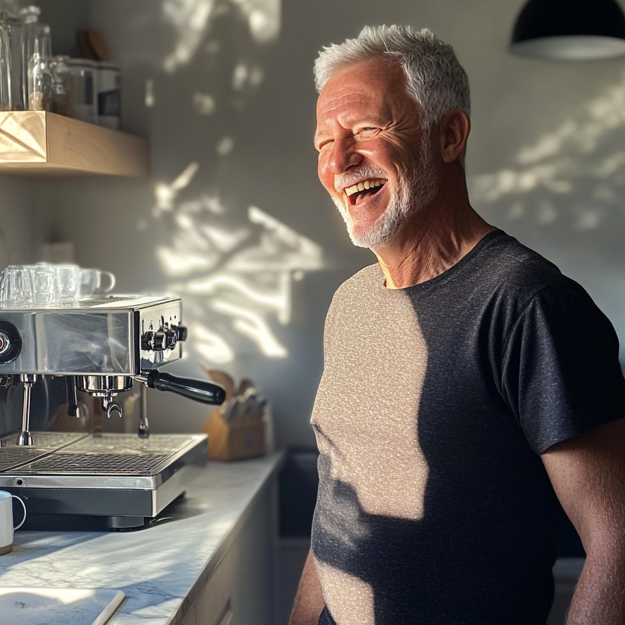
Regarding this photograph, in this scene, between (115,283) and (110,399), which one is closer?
(110,399)

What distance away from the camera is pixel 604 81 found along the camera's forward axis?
248cm

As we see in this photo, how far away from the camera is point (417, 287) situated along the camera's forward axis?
1.30 meters

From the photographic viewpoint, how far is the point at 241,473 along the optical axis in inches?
88.6

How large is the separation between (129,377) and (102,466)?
0.23m

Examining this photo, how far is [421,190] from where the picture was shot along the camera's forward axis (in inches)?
52.1

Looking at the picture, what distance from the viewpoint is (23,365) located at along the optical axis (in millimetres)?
1563

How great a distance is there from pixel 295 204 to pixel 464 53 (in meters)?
0.66

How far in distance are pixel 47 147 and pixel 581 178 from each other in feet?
4.99

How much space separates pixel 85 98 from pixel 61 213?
426 mm

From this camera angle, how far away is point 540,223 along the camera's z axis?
253cm

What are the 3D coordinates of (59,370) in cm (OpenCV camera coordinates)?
(-46, 11, 156)

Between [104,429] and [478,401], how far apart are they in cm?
133

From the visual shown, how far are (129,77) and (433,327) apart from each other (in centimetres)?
166

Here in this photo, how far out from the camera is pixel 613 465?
1060mm

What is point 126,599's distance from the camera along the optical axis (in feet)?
4.35

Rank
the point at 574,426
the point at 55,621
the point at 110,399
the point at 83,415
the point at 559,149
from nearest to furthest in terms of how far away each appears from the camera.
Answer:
the point at 574,426, the point at 55,621, the point at 110,399, the point at 83,415, the point at 559,149

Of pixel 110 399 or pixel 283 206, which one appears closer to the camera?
pixel 110 399

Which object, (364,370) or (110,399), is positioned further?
(110,399)

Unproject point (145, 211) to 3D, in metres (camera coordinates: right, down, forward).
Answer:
(-0.50, -0.30, 2.57)

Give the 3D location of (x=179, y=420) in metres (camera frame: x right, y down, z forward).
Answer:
(-0.40, 0.33, 2.56)

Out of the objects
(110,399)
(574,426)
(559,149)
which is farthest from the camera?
(559,149)

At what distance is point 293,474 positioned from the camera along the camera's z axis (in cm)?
260
